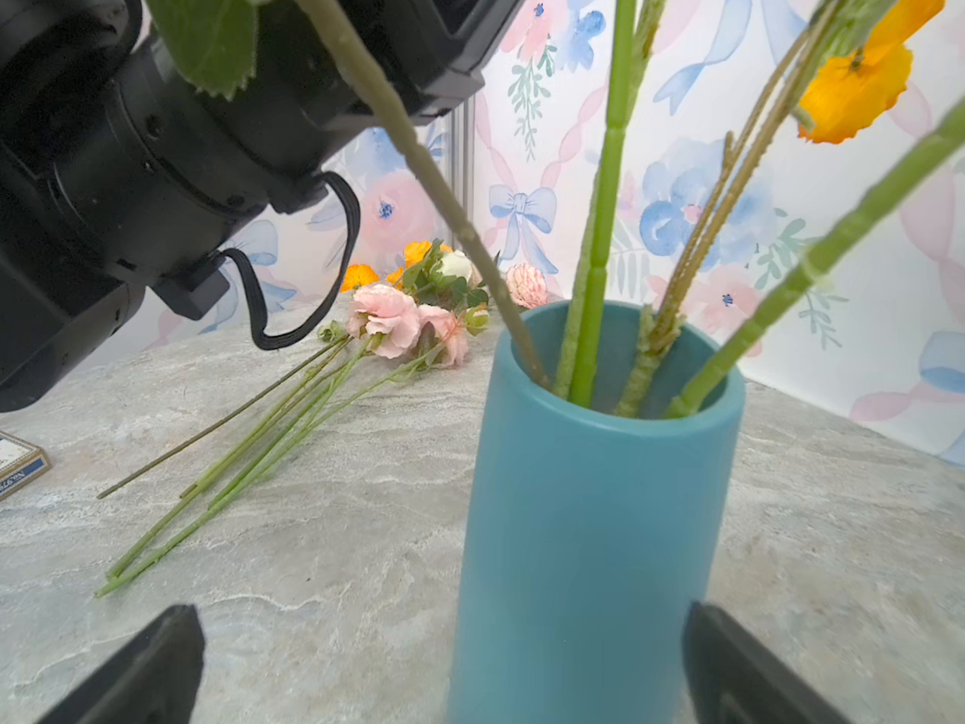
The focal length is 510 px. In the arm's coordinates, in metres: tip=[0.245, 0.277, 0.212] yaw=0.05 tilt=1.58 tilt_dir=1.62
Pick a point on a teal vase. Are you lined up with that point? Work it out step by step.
Teal vase: at (589, 517)
Spot straight below the gripper: below the picture
Error right in the picture: about 0.041 m
Error up in the picture: about 0.041 m
Picture right, in the arm's axes = (cos(yaw), sin(yaw)) = (cos(0.05), sin(0.05)) = (0.999, 0.050)
Picture up, in the arm's axes = (-sin(yaw), cos(yaw)) = (-0.050, 0.999)
Move = error right * picture right + error up * picture up = 0.041 * (0.999, 0.050) + 0.041 * (-0.050, 0.999) = (0.039, 0.043) m
Target = tip + move = (0.245, 0.277) + (0.039, 0.043) = (0.284, 0.320) m
Distance to move = sqrt(0.039^2 + 0.043^2) = 0.058 m
Lined up (within 0.02 m)? 0.058 >= 0.02, so no
